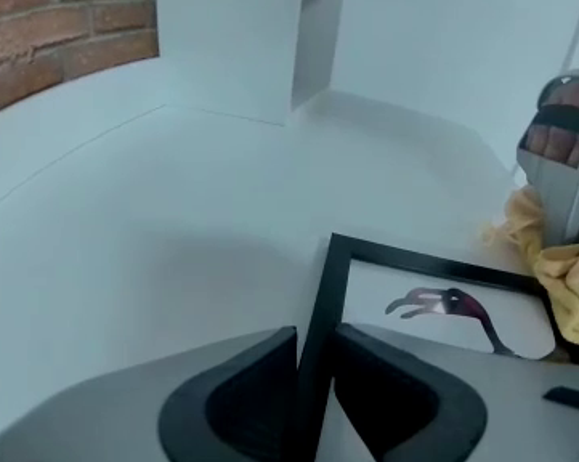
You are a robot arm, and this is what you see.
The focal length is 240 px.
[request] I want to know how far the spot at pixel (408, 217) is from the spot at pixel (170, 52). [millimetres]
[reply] Roughly 405 mm.
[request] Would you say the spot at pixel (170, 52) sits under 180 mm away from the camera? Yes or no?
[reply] No.
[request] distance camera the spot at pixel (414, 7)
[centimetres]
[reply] Roughly 33.6 cm.
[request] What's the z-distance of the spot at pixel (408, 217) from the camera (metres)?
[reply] Roughly 0.189 m.
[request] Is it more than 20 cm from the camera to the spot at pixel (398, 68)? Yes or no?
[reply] Yes.
